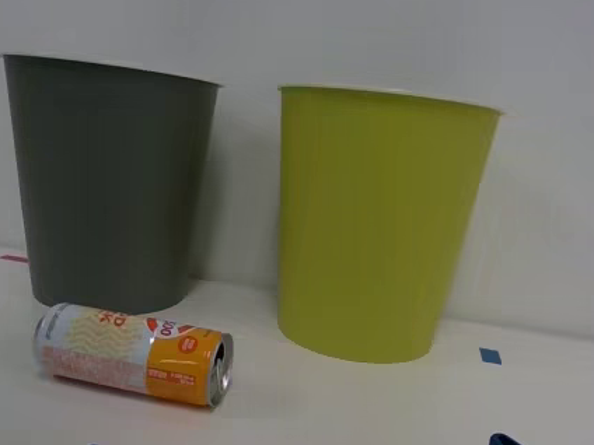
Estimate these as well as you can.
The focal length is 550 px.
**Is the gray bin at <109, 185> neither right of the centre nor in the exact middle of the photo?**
yes

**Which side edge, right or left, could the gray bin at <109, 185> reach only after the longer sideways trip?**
right

